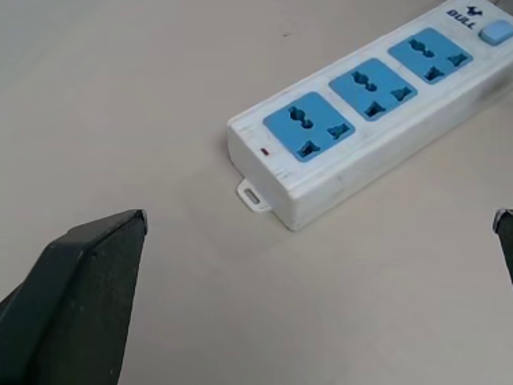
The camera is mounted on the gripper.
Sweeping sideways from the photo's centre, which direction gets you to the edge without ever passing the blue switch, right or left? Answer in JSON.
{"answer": "left"}
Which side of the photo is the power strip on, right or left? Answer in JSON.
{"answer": "right"}
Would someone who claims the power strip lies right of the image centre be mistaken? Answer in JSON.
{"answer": "no"}
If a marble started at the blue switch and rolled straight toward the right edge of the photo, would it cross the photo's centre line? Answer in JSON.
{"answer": "no"}
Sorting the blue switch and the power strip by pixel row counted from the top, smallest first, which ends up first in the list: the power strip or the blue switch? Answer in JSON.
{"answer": "the blue switch"}
